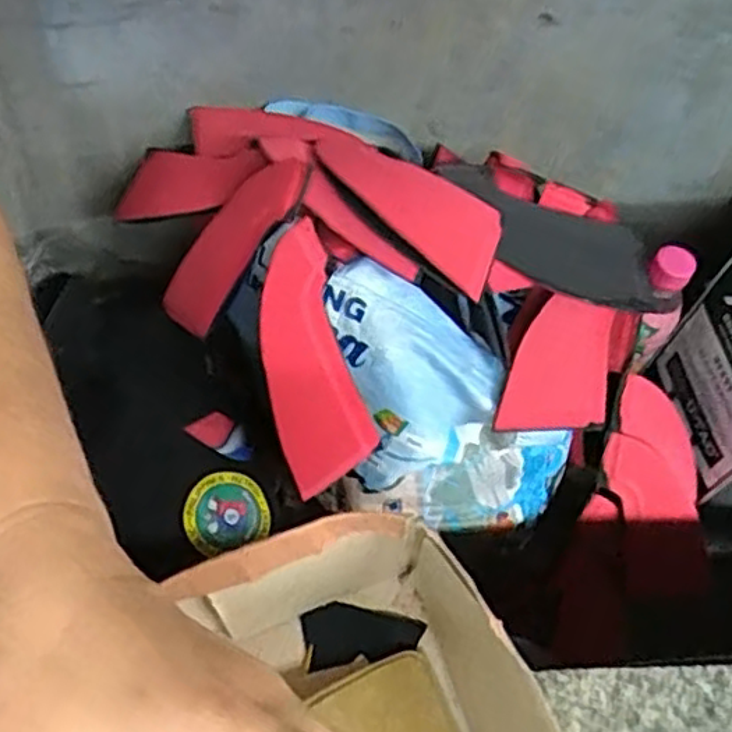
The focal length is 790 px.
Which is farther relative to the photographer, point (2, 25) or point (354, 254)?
point (2, 25)

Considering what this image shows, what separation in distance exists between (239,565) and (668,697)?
212mm

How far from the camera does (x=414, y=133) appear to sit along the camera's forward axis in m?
0.71

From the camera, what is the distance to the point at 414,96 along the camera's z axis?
0.69 metres

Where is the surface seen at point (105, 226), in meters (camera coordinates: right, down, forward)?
(-0.273, -0.146, 0.811)

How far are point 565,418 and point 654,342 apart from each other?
0.14 meters

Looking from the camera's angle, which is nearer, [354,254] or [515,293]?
[354,254]

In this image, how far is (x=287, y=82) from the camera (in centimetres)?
65.9

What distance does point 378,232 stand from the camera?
547mm

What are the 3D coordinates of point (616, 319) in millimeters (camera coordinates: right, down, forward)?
(187, -35, 611)

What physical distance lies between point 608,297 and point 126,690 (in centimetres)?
50.9

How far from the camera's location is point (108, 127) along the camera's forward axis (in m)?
0.69

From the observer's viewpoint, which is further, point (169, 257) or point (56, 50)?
point (169, 257)

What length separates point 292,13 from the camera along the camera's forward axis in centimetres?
61.2

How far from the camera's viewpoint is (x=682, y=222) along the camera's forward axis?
843mm

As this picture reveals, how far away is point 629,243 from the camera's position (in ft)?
2.01

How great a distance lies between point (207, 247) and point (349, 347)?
152 millimetres

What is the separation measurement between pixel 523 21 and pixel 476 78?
0.06m

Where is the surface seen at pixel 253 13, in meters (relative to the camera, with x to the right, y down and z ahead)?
(-0.089, -0.275, 0.614)

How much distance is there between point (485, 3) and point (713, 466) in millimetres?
415

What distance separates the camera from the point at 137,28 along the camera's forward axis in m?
0.61

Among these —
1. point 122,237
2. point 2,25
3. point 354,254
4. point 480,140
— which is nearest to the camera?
point 354,254

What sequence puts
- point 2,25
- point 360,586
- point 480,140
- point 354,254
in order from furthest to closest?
point 480,140
point 2,25
point 354,254
point 360,586
